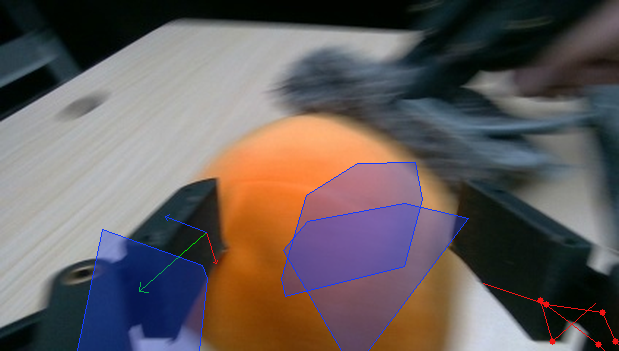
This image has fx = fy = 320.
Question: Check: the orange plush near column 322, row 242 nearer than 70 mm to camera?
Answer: nope

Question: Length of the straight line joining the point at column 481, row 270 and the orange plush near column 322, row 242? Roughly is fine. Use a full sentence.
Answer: The estimated distance from the orange plush near column 322, row 242 to the point at column 481, row 270 is 44 mm.

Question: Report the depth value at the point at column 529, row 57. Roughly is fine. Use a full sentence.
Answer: Along the camera's viewing axis, the point at column 529, row 57 is 151 mm out.

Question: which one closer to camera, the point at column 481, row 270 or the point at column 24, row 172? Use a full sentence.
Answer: Of the point at column 481, row 270 and the point at column 24, row 172, the camera is closer to the point at column 481, row 270.

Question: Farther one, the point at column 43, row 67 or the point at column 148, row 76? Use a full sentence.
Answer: Between the point at column 43, row 67 and the point at column 148, row 76, the one lying at greater depth is the point at column 43, row 67.

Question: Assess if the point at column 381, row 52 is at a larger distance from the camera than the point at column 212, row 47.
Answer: nope

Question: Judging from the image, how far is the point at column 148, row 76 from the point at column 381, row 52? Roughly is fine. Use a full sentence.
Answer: The Euclidean distance from the point at column 148, row 76 to the point at column 381, row 52 measures 307 mm.

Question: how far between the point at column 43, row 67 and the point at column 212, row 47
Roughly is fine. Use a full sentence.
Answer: distance from the point at column 43, row 67 to the point at column 212, row 47 is roughly 1837 mm

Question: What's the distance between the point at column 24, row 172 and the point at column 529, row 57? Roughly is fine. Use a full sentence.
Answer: The point at column 24, row 172 and the point at column 529, row 57 are 421 mm apart.

